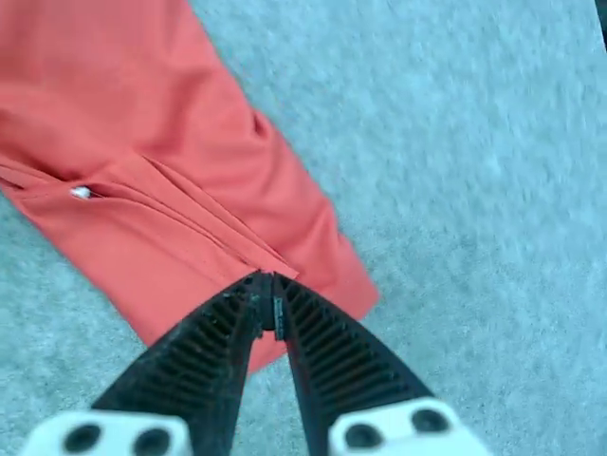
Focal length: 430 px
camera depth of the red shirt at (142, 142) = 0.234 m
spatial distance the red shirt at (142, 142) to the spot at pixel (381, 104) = 0.139 m
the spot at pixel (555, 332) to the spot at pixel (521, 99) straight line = 0.173 m
